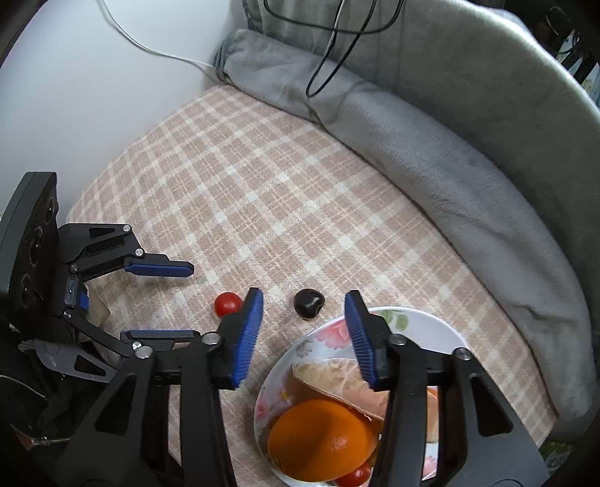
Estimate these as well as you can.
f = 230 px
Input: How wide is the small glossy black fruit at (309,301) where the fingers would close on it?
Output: 2.3 cm
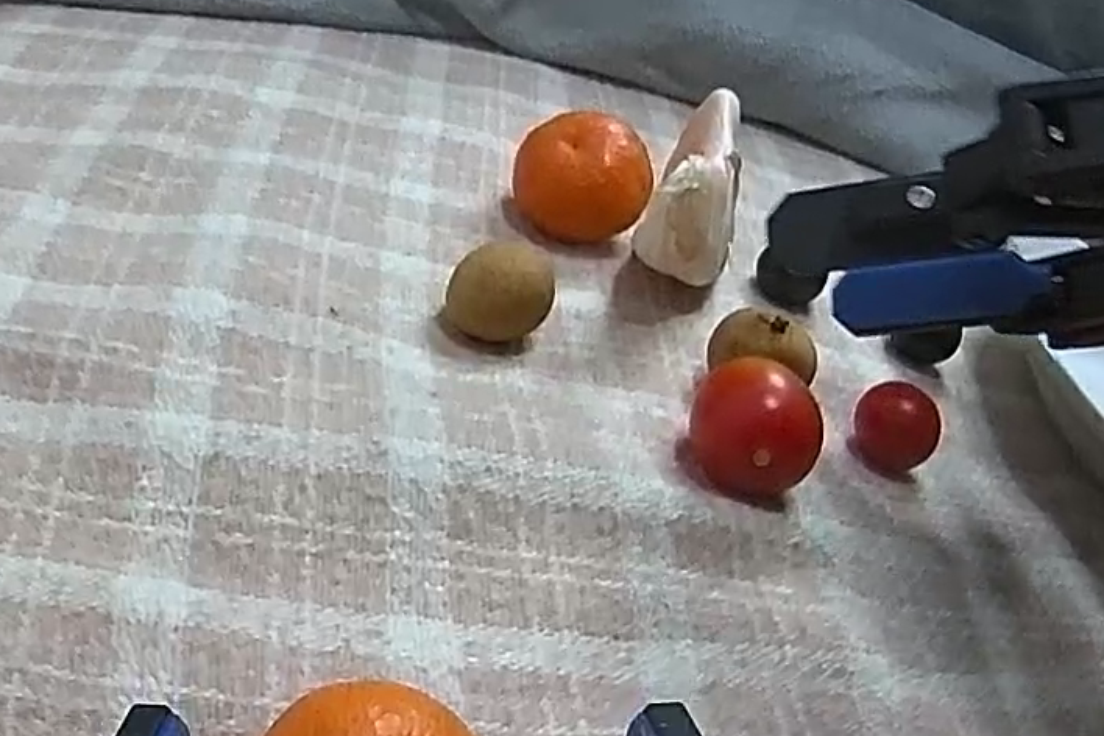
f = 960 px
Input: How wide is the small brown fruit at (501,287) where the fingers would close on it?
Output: 2.6 cm
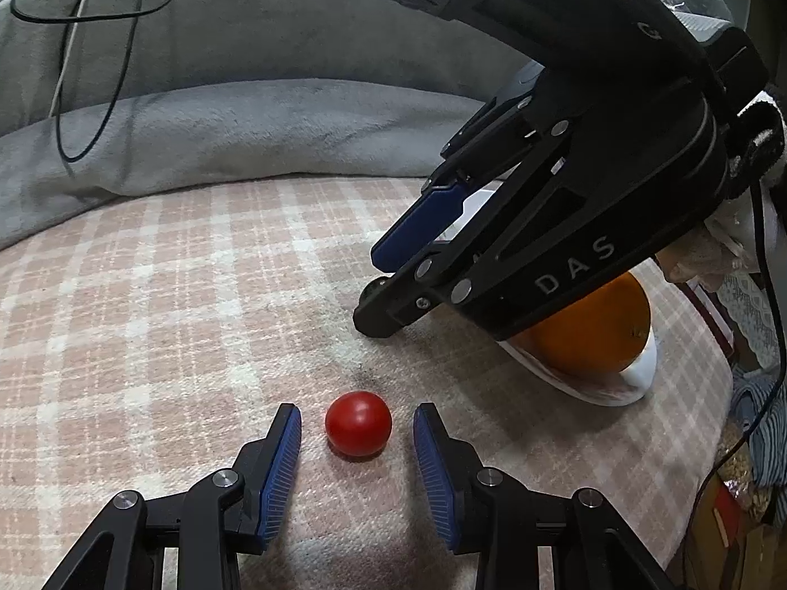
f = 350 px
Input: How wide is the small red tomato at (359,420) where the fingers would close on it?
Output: 2.4 cm
